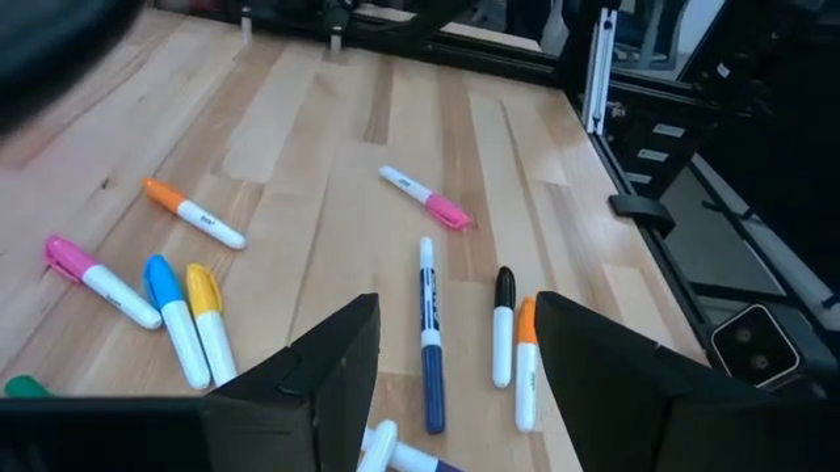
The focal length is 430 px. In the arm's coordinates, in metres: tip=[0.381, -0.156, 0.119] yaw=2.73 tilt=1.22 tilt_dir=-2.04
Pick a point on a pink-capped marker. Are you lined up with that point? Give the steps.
Pink-capped marker: pixel (425, 197)
Spot straight below the gripper: below the image
Gap right in the image ≈ 0.009 m
Gap up in the image ≈ 0.206 m
Image right, in the arm's axes = (cos(yaw), sin(yaw)) = (cos(2.73), sin(2.73)) = (-0.916, 0.400)
Image up, in the arm's axes = (-sin(yaw), cos(yaw)) = (-0.400, -0.916)
Move = gap right × image right + gap up × image up = 0.009 × (-0.916, 0.400) + 0.206 × (-0.400, -0.916) = (-0.091, -0.185) m
Target = tip + move = (0.381, -0.156) + (-0.091, -0.185) = (0.290, -0.341) m
Distance to move = √((-0.091)² + (-0.185)²) = 0.206 m
Lined up (within 0.02 m)? 0.206 ≥ 0.02, so no
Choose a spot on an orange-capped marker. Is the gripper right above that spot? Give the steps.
Orange-capped marker: pixel (526, 361)
Spot straight below the gripper: below the image
Gap right in the image ≈ 0.069 m
Gap up in the image ≈ 0.069 m
Image right, in the arm's axes = (cos(yaw), sin(yaw)) = (cos(2.73), sin(2.73)) = (-0.916, 0.400)
Image up, in the arm's axes = (-sin(yaw), cos(yaw)) = (-0.400, -0.916)
Move = gap right × image right + gap up × image up = 0.069 × (-0.916, 0.400) + 0.069 × (-0.400, -0.916) = (-0.091, -0.036) m
Target = tip + move = (0.381, -0.156) + (-0.091, -0.036) = (0.290, -0.192) m
Distance to move = √((-0.091)² + (-0.036)²) = 0.098 m
Lined up (within 0.02 m)? 0.098 ≥ 0.02, so no
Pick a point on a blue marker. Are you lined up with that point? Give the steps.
Blue marker: pixel (429, 332)
Spot straight below the gripper: below the image
Gap right in the image ≈ 0.013 m
Gap up in the image ≈ 0.081 m
Image right, in the arm's axes = (cos(yaw), sin(yaw)) = (cos(2.73), sin(2.73)) = (-0.916, 0.400)
Image up, in the arm's axes = (-sin(yaw), cos(yaw)) = (-0.400, -0.916)
Move = gap right × image right + gap up × image up = 0.013 × (-0.916, 0.400) + 0.081 × (-0.400, -0.916) = (-0.044, -0.069) m
Target = tip + move = (0.381, -0.156) + (-0.044, -0.069) = (0.337, -0.225) m
Distance to move = √((-0.044)² + (-0.069)²) = 0.082 m
Lined up (within 0.02 m)? 0.082 ≥ 0.02, so no
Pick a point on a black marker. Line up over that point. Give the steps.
Black marker: pixel (505, 325)
Spot straight below the gripper: below the image
Gap right in the image ≈ 0.059 m
Gap up in the image ≈ 0.091 m
Image right, in the arm's axes = (cos(yaw), sin(yaw)) = (cos(2.73), sin(2.73)) = (-0.916, 0.400)
Image up, in the arm's axes = (-sin(yaw), cos(yaw)) = (-0.400, -0.916)
Move = gap right × image right + gap up × image up = 0.059 × (-0.916, 0.400) + 0.091 × (-0.400, -0.916) = (-0.090, -0.060) m
Target = tip + move = (0.381, -0.156) + (-0.090, -0.060) = (0.291, -0.216) m
Distance to move = √((-0.090)² + (-0.060)²) = 0.108 m
Lined up before the move (within 0.02 m)? 0.108 ≥ 0.02, so no
